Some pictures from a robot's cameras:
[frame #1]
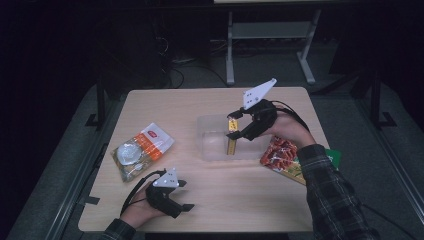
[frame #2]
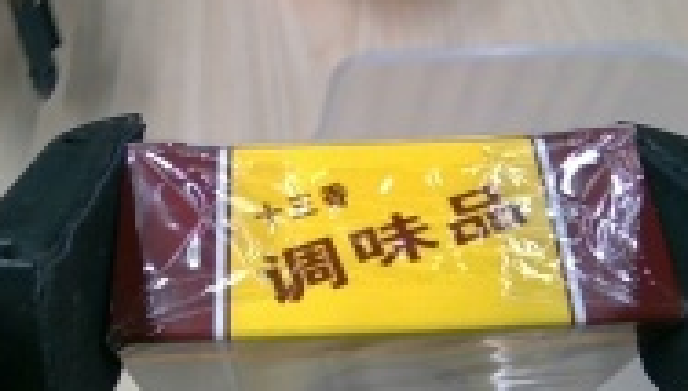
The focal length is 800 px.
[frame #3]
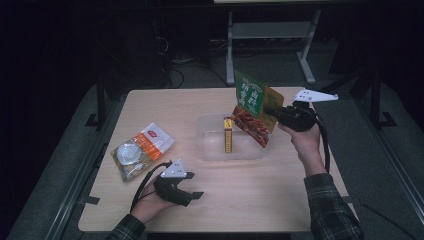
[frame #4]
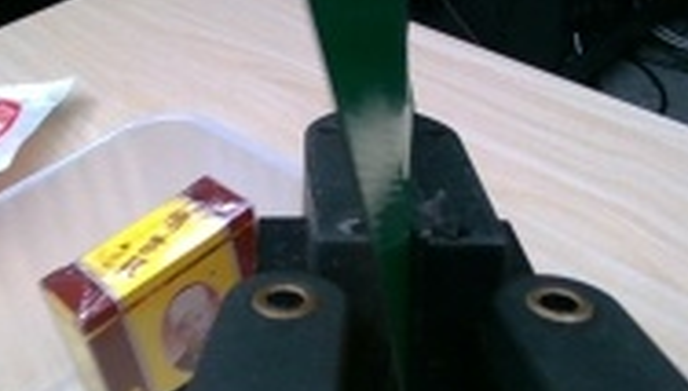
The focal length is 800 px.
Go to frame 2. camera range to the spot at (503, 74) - 10.0 inches
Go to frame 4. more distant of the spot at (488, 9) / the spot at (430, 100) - the spot at (488, 9)
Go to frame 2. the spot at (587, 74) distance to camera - 10.2 inches
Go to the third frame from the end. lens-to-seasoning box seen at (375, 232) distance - 3.2 inches
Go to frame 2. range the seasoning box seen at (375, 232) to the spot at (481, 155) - 0.6 inches
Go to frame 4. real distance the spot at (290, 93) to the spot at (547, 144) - 6.4 inches
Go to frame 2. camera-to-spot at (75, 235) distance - 2.8 inches
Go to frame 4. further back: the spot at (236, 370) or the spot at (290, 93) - the spot at (290, 93)
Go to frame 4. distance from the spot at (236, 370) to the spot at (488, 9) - 62.7 inches
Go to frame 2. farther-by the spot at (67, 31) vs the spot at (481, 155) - 10.1 inches
